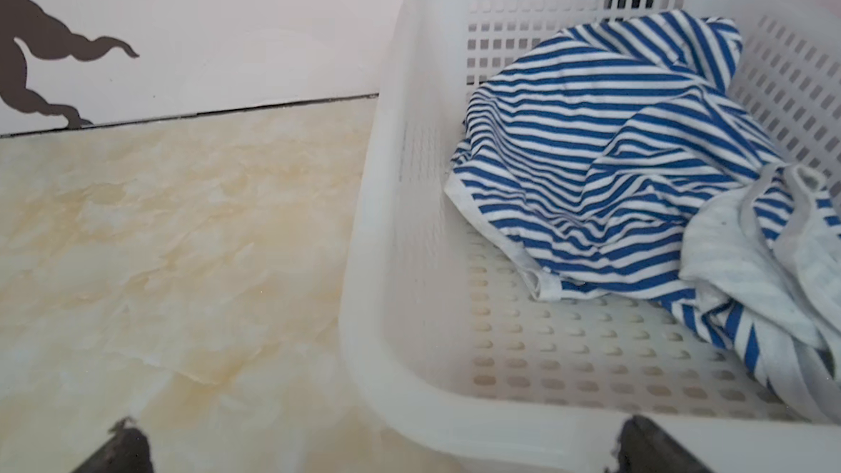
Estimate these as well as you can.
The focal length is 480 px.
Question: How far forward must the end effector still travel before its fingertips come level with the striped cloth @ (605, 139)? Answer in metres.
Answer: 0.238 metres from the fingertips.

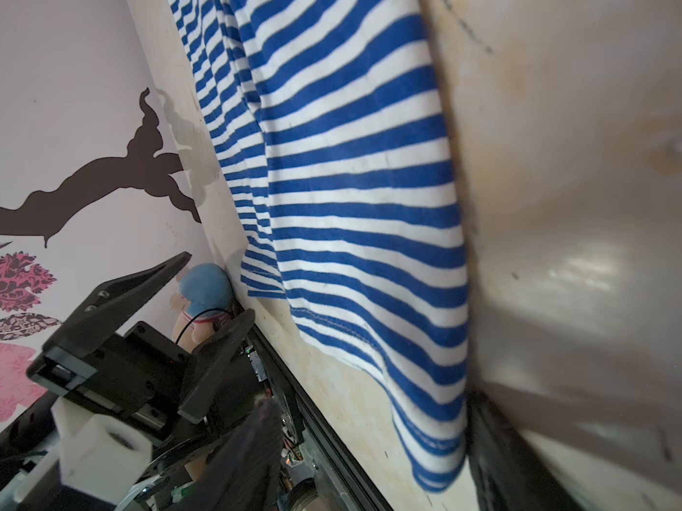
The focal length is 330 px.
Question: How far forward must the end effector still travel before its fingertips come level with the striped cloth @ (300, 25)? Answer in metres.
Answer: 0.051 metres from the fingertips.

